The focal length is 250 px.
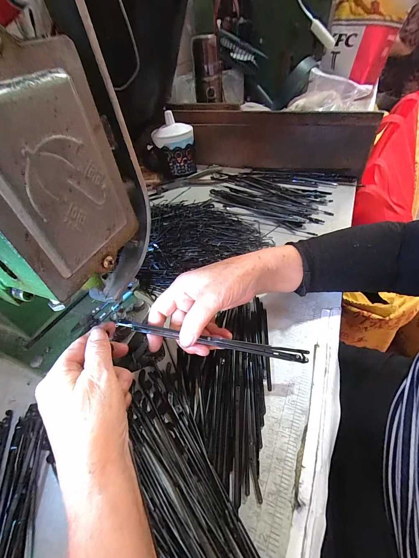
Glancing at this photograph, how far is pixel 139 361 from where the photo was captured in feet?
0.94

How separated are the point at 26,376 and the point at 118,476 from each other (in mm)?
214

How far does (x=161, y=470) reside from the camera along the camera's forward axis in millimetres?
218

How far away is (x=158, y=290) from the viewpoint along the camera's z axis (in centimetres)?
36.0

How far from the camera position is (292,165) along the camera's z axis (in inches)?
21.79

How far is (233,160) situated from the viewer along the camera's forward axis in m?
0.61

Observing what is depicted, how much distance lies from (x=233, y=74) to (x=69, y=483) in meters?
0.93

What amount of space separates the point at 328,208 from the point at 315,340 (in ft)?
0.92

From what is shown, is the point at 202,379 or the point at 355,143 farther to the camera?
the point at 355,143

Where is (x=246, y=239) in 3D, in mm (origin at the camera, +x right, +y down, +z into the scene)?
(62, -66, 411)

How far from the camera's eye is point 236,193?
0.51 meters

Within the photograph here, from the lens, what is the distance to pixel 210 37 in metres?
0.55

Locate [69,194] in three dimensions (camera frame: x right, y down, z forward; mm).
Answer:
(-82, -49, 144)

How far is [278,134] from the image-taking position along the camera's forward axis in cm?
53.2

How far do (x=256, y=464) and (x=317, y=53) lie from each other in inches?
43.86

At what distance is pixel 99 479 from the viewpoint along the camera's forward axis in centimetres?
14.4

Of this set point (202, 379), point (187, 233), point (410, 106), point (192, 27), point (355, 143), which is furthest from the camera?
point (192, 27)

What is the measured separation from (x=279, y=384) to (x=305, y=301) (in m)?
0.12

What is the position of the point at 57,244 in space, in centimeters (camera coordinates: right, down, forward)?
(-8.9, -2.0, 14.6)

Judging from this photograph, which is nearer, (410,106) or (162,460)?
(162,460)

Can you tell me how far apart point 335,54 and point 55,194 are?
1193 millimetres

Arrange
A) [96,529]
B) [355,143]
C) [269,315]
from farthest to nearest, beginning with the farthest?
[355,143] → [269,315] → [96,529]

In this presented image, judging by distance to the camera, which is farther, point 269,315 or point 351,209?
point 351,209
